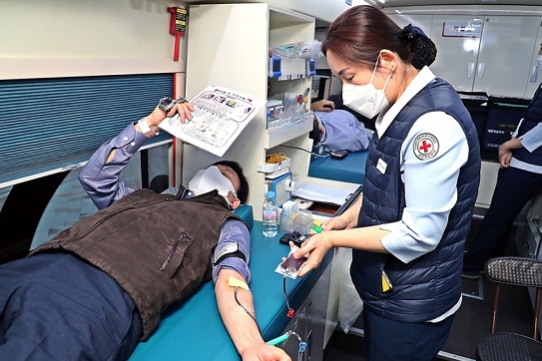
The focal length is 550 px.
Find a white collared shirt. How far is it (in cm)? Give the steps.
Pixel: (424, 177)
Edge pixels: (418, 256), (432, 73)
Apparent size = sqrt((432 - 418)^2 + (256 - 73)^2) = 184 px
Real size ≈ 44.8 cm
Distance = focal length * real size / apparent size = 550 * 44.8 / 184 = 133.9 cm
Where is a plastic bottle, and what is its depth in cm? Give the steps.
Pixel: (270, 215)
Edge pixels: (270, 191), (270, 236)
Apparent size = 236 - 191 = 45 px
Real size ≈ 17.3 cm
Distance = focal length * real size / apparent size = 550 * 17.3 / 45 = 211.4 cm
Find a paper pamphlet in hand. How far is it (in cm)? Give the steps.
Pixel: (215, 119)
Edge pixels: (173, 135), (264, 100)
Apparent size = sqrt((264 - 173)^2 + (135 - 100)^2) = 97 px
Real size ≈ 34.7 cm
Distance = focal length * real size / apparent size = 550 * 34.7 / 97 = 196.8 cm
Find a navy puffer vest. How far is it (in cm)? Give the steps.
Pixel: (388, 204)
Edge pixels: (404, 320), (434, 79)
Apparent size = sqrt((434 - 404)^2 + (320 - 79)^2) = 243 px
Real size ≈ 65.5 cm
Distance = focal length * real size / apparent size = 550 * 65.5 / 243 = 148.3 cm
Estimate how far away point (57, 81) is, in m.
1.730
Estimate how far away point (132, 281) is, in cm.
149.7
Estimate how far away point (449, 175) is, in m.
1.323
